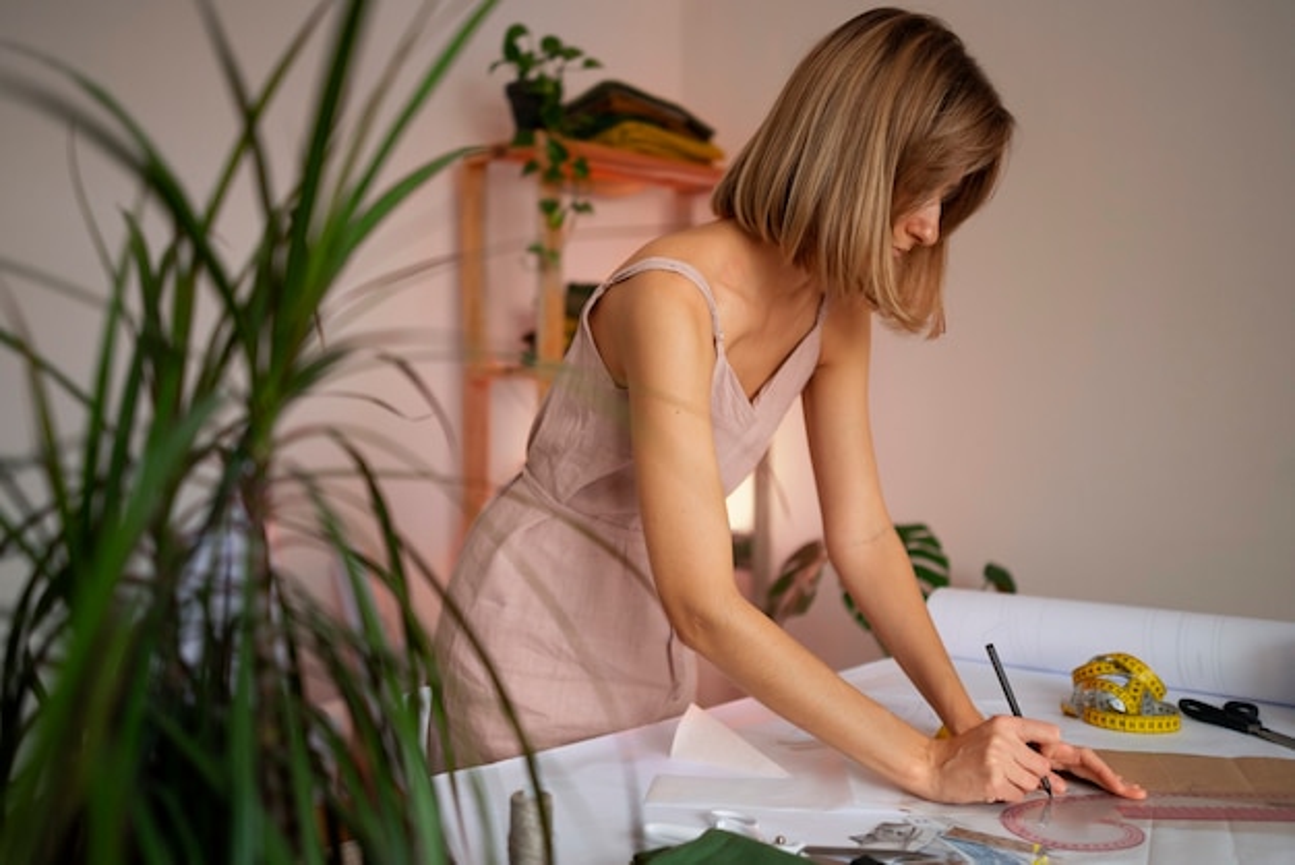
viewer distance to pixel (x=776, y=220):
1.87 m.
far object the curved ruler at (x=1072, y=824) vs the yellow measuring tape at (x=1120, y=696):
The yellow measuring tape.
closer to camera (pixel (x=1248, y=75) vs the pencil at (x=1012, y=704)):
The pencil at (x=1012, y=704).
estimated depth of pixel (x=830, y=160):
1.80 m.
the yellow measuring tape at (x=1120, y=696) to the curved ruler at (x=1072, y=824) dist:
0.30 m.
